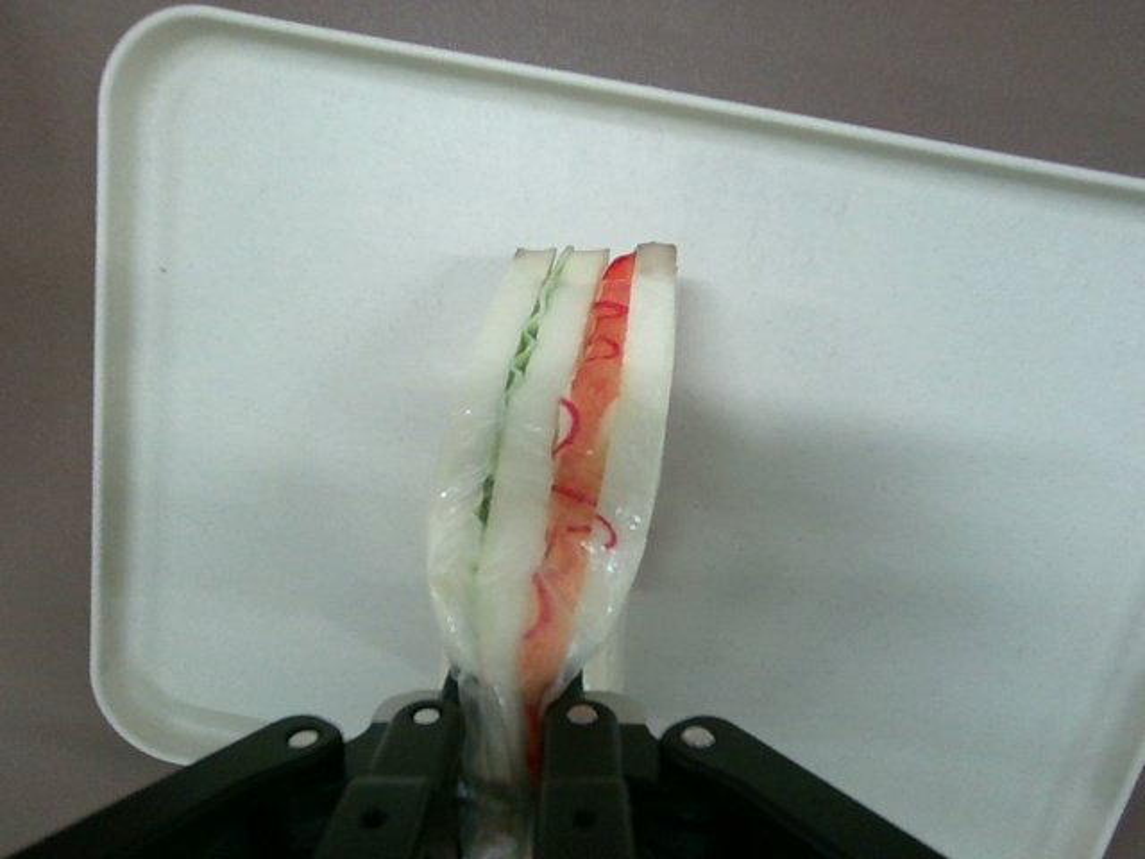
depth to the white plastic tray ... 23.7 cm
